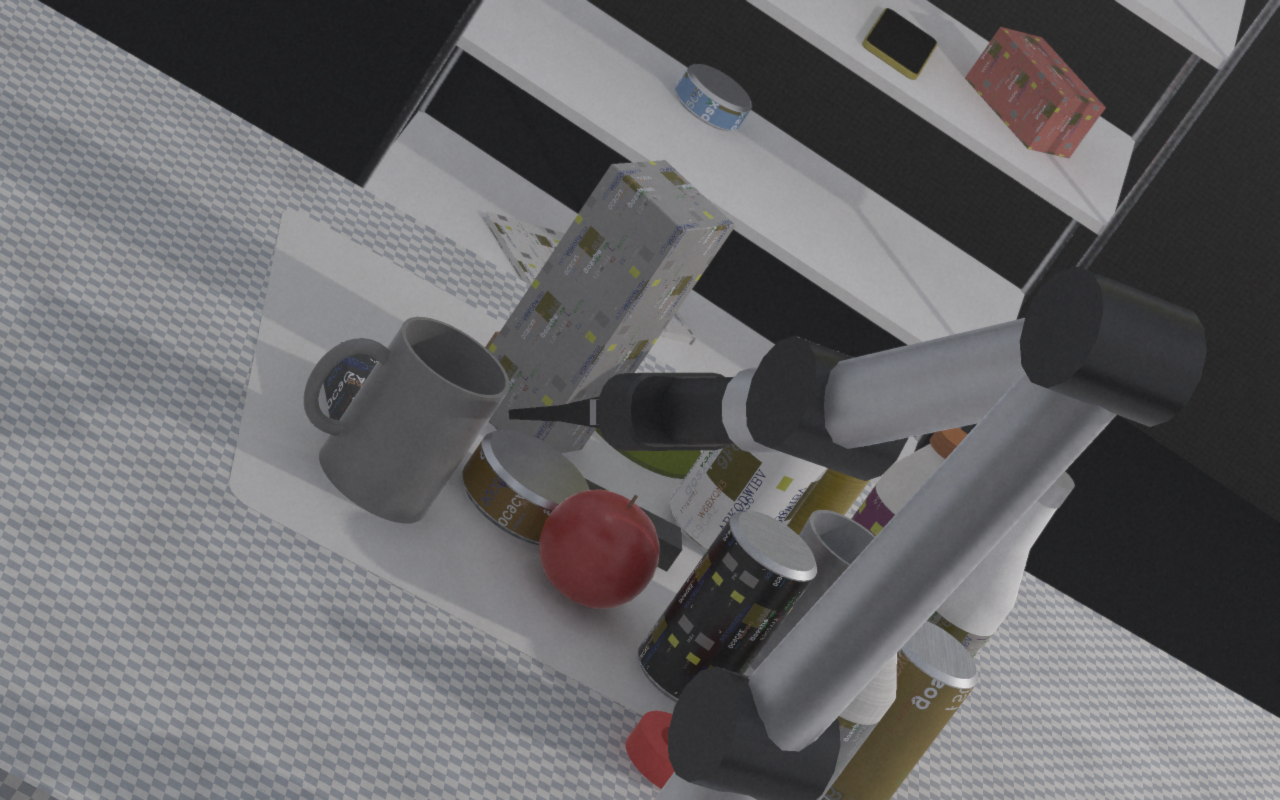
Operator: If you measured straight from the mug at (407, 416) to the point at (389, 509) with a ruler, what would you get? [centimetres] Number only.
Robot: 7
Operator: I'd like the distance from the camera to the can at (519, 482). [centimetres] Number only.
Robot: 301
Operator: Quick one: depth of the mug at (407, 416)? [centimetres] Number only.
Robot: 291
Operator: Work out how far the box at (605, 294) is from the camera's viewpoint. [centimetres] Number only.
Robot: 308
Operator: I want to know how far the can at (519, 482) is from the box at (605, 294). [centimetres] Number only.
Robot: 15
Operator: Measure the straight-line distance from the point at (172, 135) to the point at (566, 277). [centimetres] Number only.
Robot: 33
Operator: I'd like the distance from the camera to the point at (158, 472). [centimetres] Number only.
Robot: 283
